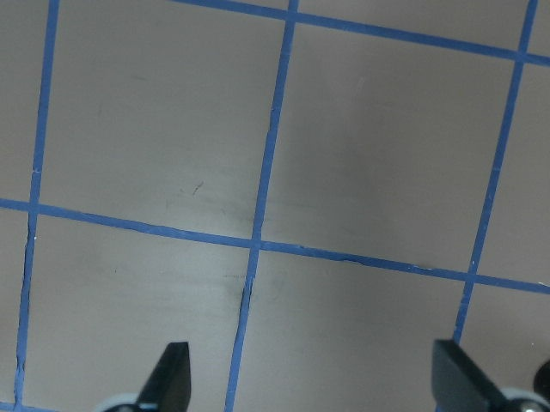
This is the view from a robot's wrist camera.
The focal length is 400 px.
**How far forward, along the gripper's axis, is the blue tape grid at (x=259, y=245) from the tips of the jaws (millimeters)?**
About 273 mm.

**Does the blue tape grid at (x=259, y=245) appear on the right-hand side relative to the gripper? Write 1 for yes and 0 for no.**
0

